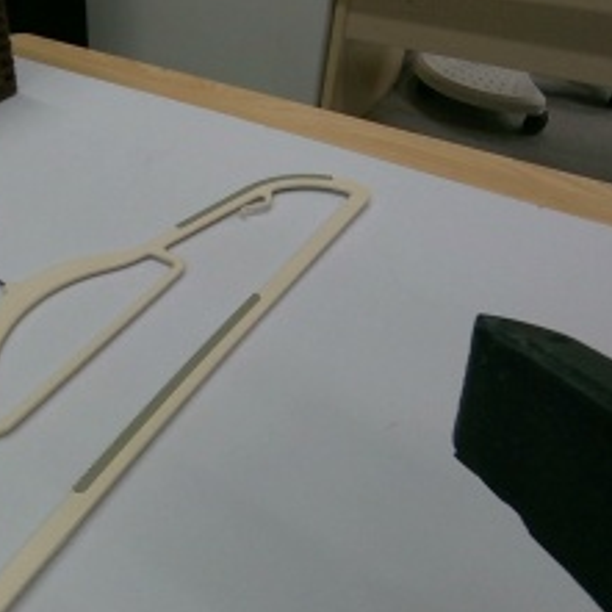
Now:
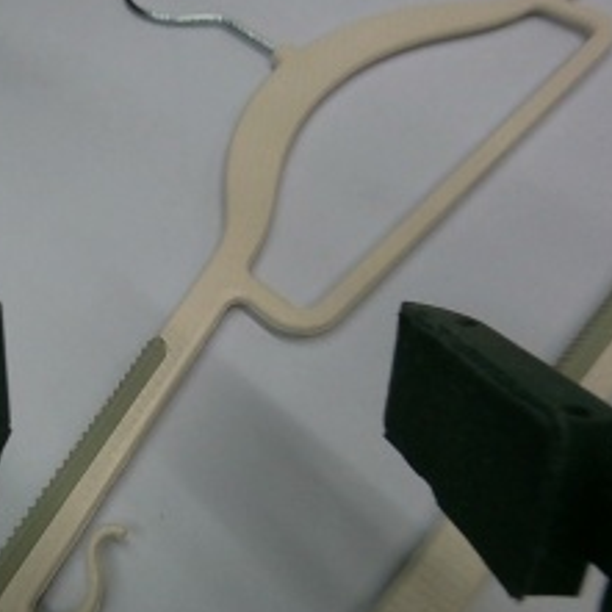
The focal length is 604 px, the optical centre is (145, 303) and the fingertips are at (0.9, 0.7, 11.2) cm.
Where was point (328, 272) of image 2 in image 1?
[16, 402]
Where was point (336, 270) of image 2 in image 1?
[21, 400]
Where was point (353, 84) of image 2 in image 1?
[46, 300]
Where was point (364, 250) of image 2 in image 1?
[38, 388]
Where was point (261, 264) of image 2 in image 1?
out of view
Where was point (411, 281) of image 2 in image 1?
[60, 401]
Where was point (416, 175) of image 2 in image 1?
[72, 346]
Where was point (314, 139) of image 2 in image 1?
[21, 332]
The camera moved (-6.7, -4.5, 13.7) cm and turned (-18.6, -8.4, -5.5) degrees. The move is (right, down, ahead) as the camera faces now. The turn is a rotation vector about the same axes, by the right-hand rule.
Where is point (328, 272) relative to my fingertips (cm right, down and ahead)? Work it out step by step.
Same point in image 1: (16, 402)
Lens distortion: small
Corrected for the turn = (16, 402) rotated by (18.6, 8.4, 5.5) degrees = (108, 196)
Disparity in x = 108 - 328 = -220 px
Pixels from centre = 108 - 145 = -37 px
Depth = (focal length * move right - pixels from centre * move ahead) / disparity = (604 * (-6.7) - (-37) * 13.7) / (-220) = (-4046.8 - (-506.9)) / (-220) = -3539.9 / (-220) = 16.1 cm
Right of the camera = (x - centre x) * depth / focal length = (328 - 145) * 16.1 / 604 = 4.9 cm
Down from the camera = (y - centre y) * depth / focal length = (272 - 303) * 16.1 / 604 = -0.8 cm
Offset = (right, down, depth) - fingertips = (4.9, -0.8, 16.1) - (0.9, 0.7, 11.2) = (4.0, -1.5, 4.9) cm
Would the fingertips close on that exact spot? no
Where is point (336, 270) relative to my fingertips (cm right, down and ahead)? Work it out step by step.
Same point in image 1: (21, 400)
Lens distortion: small
Corrected for the turn = (21, 400) rotated by (18.6, 8.4, 5.5) degrees = (112, 194)
Disparity in x = 112 - 336 = -224 px
Pixels from centre = 112 - 145 = -33 px
Depth = (focal length * move right - pixels from centre * move ahead) / disparity = (604 * (-6.7) - (-33) * 13.7) / (-224) = (-4046.8 - (-452.1)) / (-224) = -3594.7 / (-224) = 16.0 cm
Right of the camera = (x - centre x) * depth / focal length = (336 - 145) * 16.0 / 604 = 5.1 cm
Down from the camera = (y - centre y) * depth / focal length = (270 - 303) * 16.0 / 604 = -0.9 cm
Offset = (right, down, depth) - fingertips = (5.1, -0.9, 16.0) - (0.9, 0.7, 11.2) = (4.2, -1.6, 4.8) cm
Would the fingertips close on that exact spot? no
